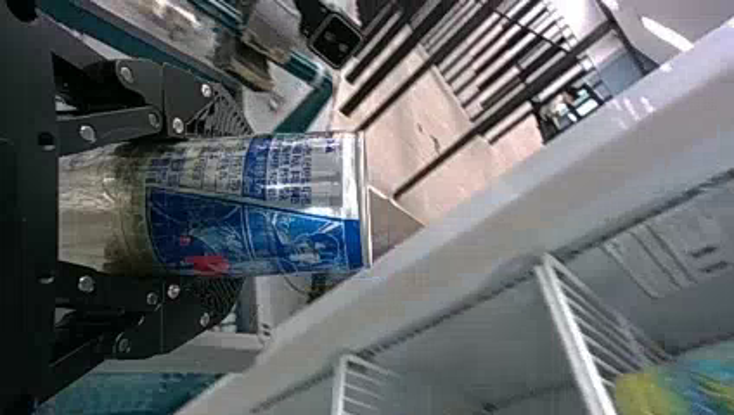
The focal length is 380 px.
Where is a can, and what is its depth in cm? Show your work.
Location: (238, 206)
Endpoints: (212, 139), (217, 276)
Apparent size = sqrt((217 - 212)^2 + (276 - 139)^2) = 137 px
True size: about 4.8 cm
Depth = focal length * true size / apparent size = 380 * 4.8 / 137 = 13.3 cm
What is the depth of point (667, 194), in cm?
30.5
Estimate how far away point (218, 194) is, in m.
0.12
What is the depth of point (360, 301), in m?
0.42
